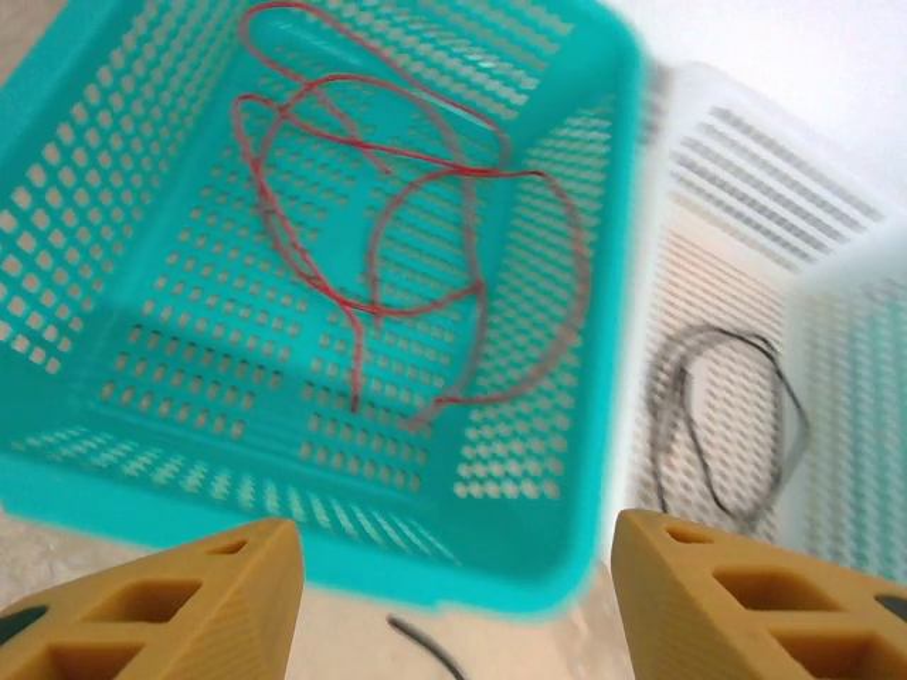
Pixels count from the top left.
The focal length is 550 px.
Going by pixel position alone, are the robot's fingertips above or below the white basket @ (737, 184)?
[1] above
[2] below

2

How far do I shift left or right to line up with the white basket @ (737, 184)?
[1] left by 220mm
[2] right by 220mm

2

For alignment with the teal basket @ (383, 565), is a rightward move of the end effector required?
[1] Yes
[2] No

2

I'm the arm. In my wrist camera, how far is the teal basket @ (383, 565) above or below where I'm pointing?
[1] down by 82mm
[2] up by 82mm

1

